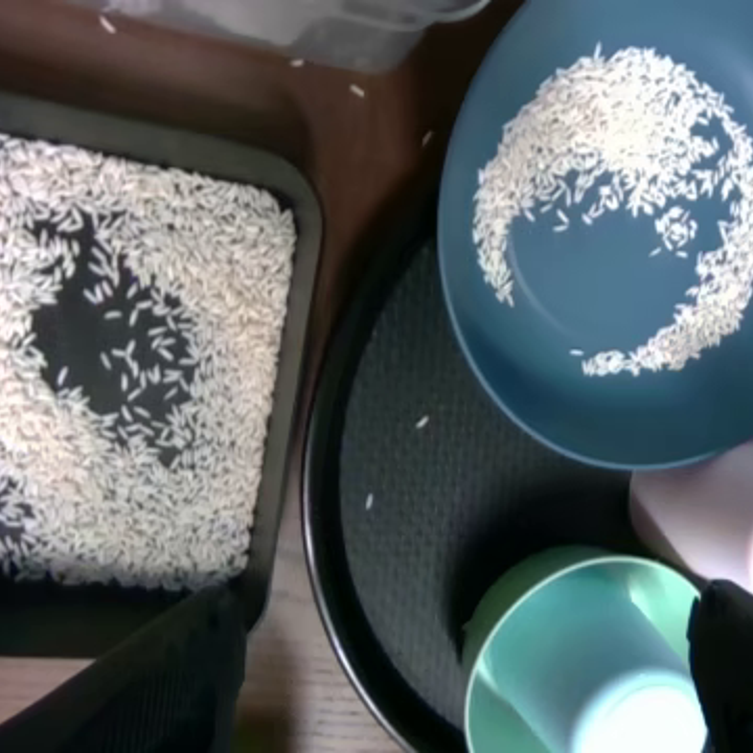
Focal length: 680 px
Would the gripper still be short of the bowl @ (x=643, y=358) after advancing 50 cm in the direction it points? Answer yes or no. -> No.
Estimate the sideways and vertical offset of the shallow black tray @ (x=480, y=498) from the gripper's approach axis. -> 0.4 cm right and 11.1 cm down.
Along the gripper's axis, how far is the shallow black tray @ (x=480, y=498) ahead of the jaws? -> About 18.0 cm.
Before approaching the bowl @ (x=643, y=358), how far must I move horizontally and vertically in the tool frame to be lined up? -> 7.9 cm right and 5.7 cm down.
